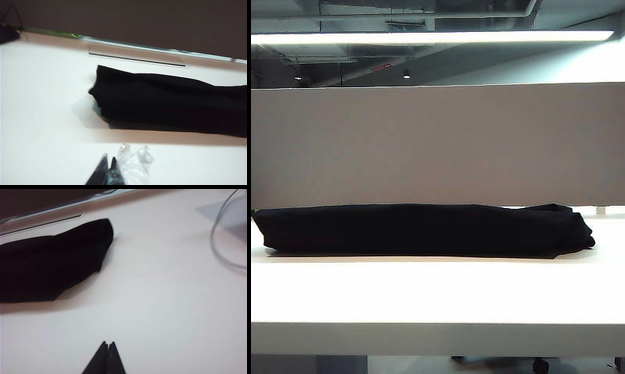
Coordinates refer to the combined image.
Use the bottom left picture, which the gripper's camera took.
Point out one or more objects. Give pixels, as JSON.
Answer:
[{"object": "T-shirt", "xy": [50, 262]}]

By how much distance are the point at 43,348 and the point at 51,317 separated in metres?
0.05

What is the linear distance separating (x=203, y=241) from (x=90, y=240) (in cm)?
22.9

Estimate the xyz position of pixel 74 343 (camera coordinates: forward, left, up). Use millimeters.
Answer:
(226, 65, -81)

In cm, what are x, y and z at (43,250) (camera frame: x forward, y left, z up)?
(40.3, 18.7, 6.9)

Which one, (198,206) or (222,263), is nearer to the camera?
(222,263)

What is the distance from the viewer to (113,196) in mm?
652

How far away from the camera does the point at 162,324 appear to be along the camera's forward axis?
0.714 feet

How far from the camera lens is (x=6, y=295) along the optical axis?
1.094 ft

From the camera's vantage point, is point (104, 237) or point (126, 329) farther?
point (104, 237)

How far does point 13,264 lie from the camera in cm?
39.8

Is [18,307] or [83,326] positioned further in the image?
[18,307]

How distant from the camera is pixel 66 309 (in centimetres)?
27.7

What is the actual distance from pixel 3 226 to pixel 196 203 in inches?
29.01

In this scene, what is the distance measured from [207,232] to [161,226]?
4.04 inches

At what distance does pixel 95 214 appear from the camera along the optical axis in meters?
0.57

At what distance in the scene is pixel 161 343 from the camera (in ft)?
0.66

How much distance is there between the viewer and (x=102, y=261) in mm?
352
